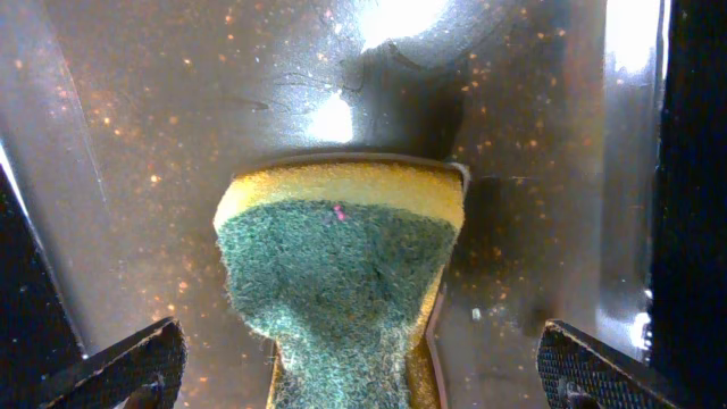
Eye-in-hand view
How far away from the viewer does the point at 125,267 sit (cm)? About 11.4 cm.
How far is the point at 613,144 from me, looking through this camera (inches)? About 3.5 in.
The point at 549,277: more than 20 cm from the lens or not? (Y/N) N.
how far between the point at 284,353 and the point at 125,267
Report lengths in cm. About 6.0 cm.
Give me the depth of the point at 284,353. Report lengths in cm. About 9.4 cm.
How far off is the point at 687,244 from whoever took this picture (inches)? About 3.5 in.
